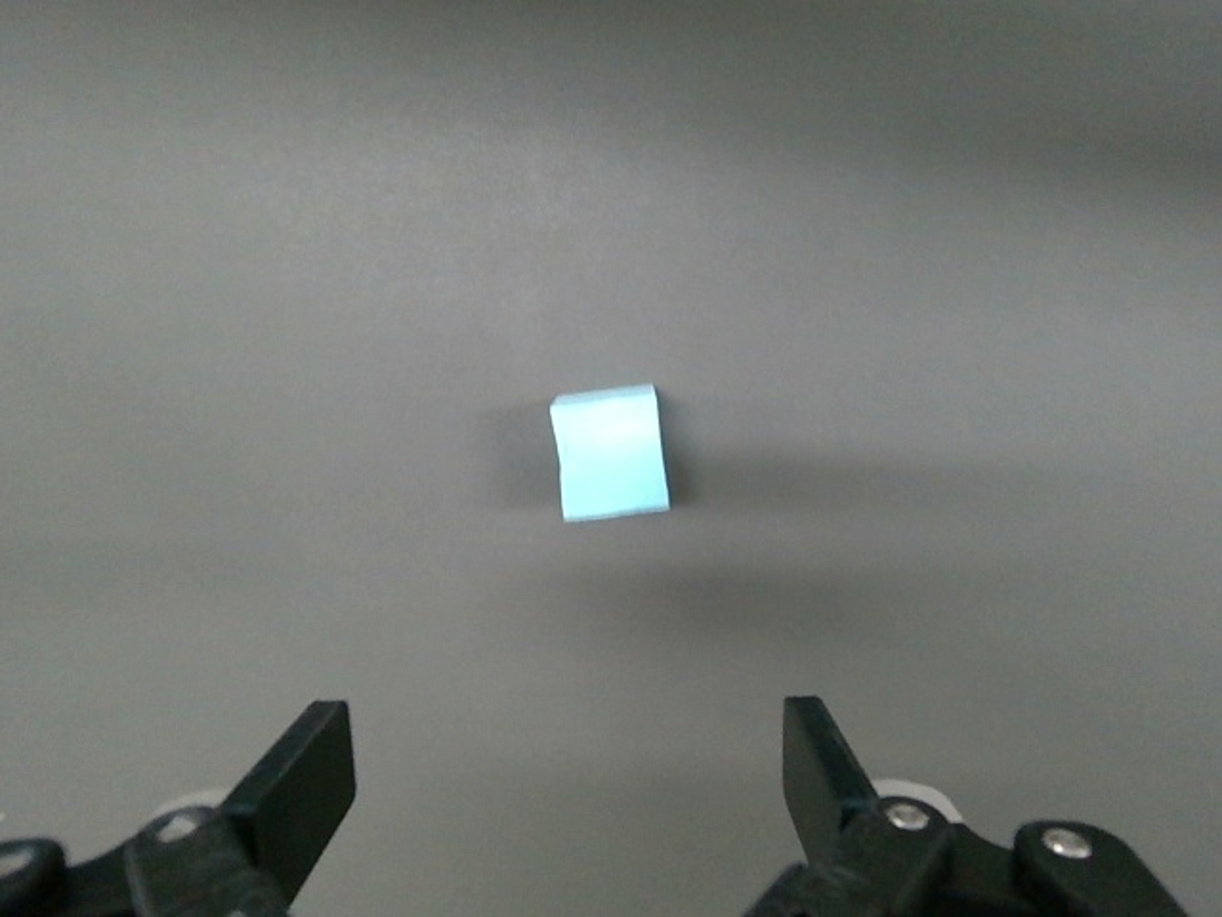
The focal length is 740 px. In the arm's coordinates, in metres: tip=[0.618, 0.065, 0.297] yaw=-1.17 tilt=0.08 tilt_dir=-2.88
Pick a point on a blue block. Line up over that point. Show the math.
Blue block: pixel (608, 438)
Where the gripper would land: (603, 504)
Gap right in the image ≈ 0.004 m
Gap up in the image ≈ 0.037 m
Image right, in the arm's axes = (cos(yaw), sin(yaw)) = (cos(-1.17), sin(-1.17)) = (0.390, -0.921)
Image up, in the arm's axes = (-sin(yaw), cos(yaw)) = (0.921, 0.390)
Move = gap right × image right + gap up × image up = 0.004 × (0.390, -0.921) + 0.037 × (0.921, 0.390) = (0.036, 0.011) m
Goal = tip + move = (0.618, 0.065) + (0.036, 0.011) = (0.654, 0.076) m
Distance to move = √(0.036² + 0.011²) = 0.038 m
Lined up to begin with (within 0.02 m)? 0.038 ≥ 0.02, so no
